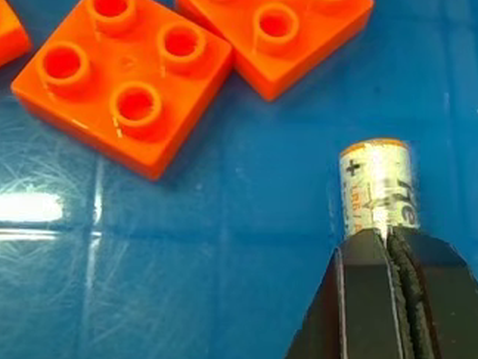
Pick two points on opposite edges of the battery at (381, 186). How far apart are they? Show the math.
True span ≈ 1.4 cm
Edges: (341, 190), (414, 184)
Apparent span = √((414 - 341)² + (190 - 184)²) = 73 px
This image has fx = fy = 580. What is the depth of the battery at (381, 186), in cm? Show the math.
Distance from the camera = focal length × true span / apparent span = 580 × 1.4 / 73 = 11.1 cm
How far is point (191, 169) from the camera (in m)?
0.121
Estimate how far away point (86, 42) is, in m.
0.117
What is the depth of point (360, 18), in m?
0.130
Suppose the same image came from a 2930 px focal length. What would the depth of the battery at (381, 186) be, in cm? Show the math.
Distance from the camera = focal length × true span / apparent span = 2930 × 1.4 / 73 = 56.2 cm
